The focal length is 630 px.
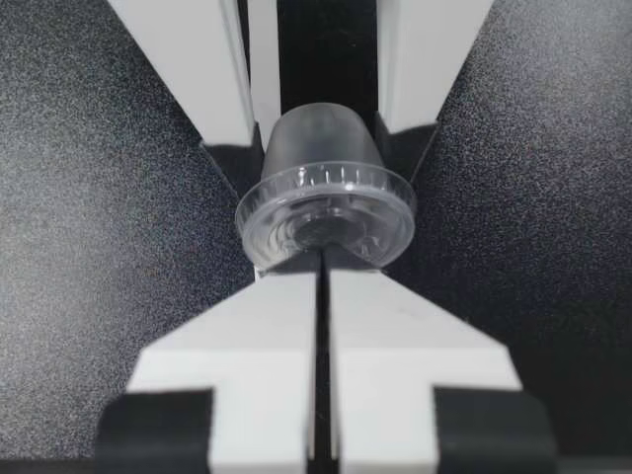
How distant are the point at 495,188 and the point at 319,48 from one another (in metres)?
0.067

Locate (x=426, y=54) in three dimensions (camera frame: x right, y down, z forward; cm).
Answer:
(2.0, -3.4, 11.3)

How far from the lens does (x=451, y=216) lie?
7.12 inches

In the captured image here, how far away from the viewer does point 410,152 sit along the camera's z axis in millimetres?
138

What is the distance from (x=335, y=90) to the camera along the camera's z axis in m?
0.188

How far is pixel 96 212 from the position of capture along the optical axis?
183 millimetres

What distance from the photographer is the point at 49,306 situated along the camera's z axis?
179 mm

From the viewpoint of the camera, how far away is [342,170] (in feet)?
0.398

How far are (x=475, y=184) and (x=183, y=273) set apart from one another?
0.288 feet

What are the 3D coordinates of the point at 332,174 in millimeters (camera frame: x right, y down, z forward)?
(4, -14, 121)

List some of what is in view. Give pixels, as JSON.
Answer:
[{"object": "lid", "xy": [326, 211]}]

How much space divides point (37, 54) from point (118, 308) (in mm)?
83

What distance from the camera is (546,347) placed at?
0.174 m

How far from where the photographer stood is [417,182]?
0.183 m

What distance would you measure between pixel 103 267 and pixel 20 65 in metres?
0.069
